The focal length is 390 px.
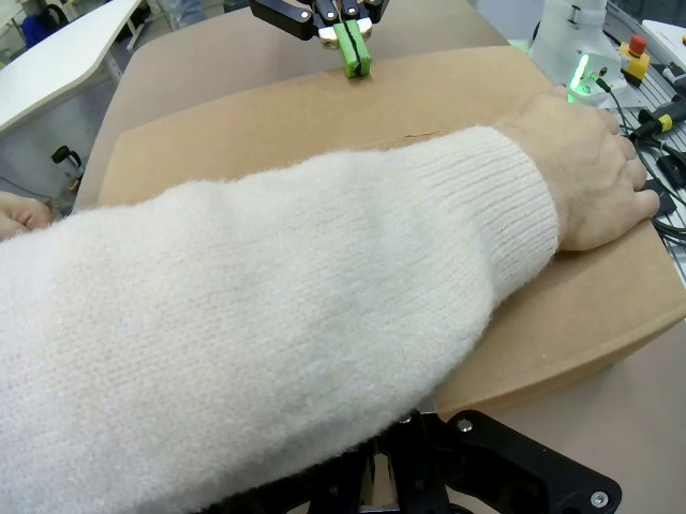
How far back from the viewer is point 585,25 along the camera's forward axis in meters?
0.461

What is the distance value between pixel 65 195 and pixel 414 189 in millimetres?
1446

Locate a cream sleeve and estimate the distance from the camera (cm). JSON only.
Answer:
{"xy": [269, 322], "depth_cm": 8.6}

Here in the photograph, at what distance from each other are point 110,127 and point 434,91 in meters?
0.445

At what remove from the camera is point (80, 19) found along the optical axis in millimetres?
872

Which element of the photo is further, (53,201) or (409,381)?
(53,201)

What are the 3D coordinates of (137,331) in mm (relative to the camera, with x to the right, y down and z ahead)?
(-45, 15, 77)

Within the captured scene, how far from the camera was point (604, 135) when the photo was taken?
0.167m

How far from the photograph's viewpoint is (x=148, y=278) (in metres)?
0.083

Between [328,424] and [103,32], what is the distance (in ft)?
3.540

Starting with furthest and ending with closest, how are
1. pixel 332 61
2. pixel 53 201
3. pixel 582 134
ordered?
pixel 53 201
pixel 332 61
pixel 582 134

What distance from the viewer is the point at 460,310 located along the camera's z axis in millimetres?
107

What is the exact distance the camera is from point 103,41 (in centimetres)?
69.8

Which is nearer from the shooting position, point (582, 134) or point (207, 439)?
point (207, 439)

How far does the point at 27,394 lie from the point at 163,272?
45mm

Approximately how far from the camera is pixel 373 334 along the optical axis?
0.317 ft

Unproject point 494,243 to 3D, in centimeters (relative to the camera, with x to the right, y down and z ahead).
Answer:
(5.0, -0.6, 12.0)

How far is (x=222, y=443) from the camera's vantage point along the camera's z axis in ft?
0.255
